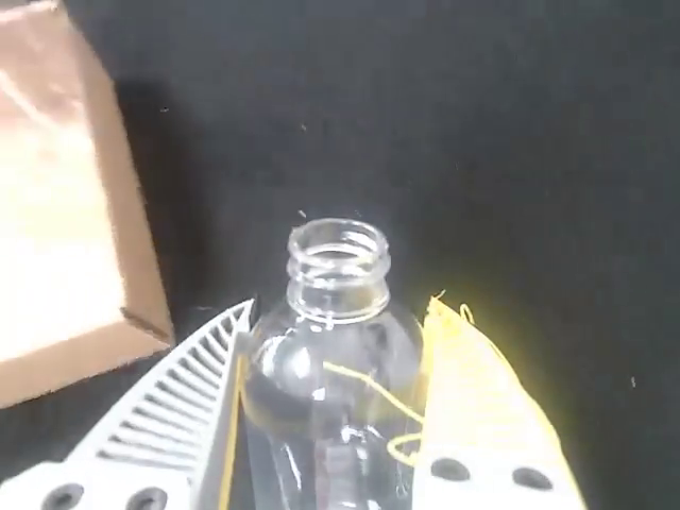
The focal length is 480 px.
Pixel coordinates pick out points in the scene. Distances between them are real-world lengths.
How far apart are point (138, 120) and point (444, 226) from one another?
18.2 centimetres

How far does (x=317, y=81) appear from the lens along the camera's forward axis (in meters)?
0.279

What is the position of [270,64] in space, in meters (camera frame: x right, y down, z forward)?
(-0.034, -0.109, 0.287)

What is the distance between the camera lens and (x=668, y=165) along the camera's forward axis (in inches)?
9.39

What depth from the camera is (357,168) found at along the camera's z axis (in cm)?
25.1

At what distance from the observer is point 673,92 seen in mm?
257

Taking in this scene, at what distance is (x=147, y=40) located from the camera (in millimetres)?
304

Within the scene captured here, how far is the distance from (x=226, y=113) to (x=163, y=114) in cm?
3.7

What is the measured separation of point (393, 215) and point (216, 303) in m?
0.095

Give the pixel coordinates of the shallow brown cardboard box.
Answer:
(132,243)

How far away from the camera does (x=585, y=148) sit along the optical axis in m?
0.246

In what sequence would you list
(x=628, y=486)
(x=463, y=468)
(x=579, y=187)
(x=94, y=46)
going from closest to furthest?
(x=463, y=468)
(x=628, y=486)
(x=579, y=187)
(x=94, y=46)

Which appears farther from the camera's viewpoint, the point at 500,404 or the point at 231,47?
the point at 231,47

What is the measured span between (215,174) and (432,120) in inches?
4.74

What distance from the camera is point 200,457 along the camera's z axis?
0.083 m

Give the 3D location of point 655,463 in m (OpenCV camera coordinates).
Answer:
(0.127, 0.083, 0.185)

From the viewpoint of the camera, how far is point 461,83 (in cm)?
26.9

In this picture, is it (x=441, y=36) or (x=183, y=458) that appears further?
(x=441, y=36)
